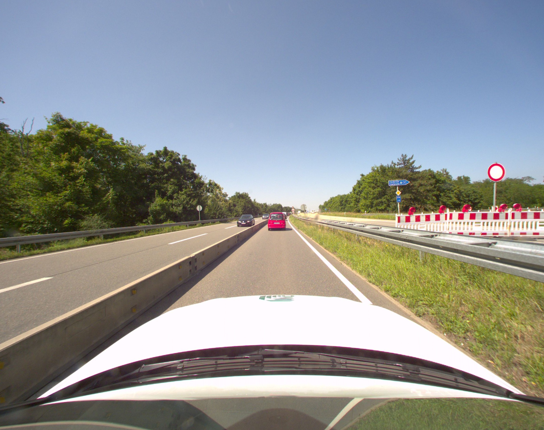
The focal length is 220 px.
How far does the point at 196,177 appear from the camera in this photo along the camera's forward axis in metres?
37.5

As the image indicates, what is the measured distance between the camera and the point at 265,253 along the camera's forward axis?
8.32 metres

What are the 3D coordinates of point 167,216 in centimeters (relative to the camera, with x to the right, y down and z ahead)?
(-1401, 23, 2895)

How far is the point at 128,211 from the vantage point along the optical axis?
109 ft

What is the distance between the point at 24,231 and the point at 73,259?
11.3 m

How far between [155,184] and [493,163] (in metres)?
34.4

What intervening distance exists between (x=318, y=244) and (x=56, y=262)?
987cm

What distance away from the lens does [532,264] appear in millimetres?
2528

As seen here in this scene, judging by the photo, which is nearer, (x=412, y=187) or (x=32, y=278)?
(x=32, y=278)

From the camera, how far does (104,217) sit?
666 inches

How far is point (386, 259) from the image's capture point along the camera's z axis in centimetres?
526

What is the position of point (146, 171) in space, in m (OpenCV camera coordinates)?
(-18.14, -6.24, 31.39)

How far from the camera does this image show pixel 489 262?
118 inches

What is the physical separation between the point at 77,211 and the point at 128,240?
597 centimetres

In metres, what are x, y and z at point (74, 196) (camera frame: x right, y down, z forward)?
(-14.22, -1.29, 15.70)

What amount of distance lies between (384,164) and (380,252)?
4704 cm

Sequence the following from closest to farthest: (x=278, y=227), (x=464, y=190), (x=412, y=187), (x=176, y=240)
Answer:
1. (x=176, y=240)
2. (x=278, y=227)
3. (x=412, y=187)
4. (x=464, y=190)

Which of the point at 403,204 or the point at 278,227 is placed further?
the point at 403,204

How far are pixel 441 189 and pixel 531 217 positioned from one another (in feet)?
158

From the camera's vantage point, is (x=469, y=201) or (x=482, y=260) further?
(x=469, y=201)

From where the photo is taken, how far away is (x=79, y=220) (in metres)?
15.5

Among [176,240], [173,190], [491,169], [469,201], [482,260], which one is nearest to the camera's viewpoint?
[482,260]

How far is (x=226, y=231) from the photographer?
19658 mm
